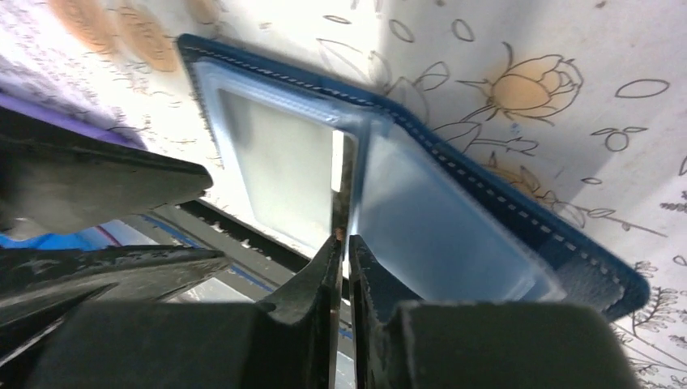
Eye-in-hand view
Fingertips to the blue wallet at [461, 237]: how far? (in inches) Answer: about 2.1 in
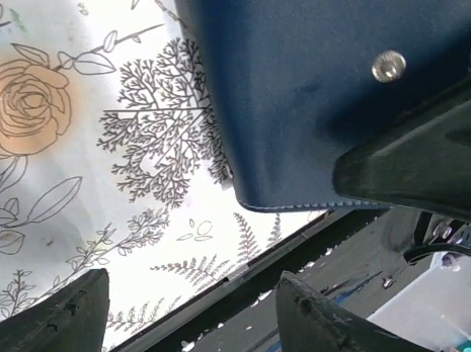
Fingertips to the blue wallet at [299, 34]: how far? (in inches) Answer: about 3.3 in
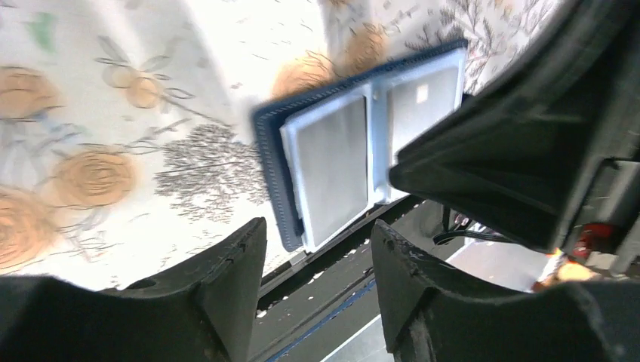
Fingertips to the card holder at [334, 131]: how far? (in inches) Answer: about 2.5 in
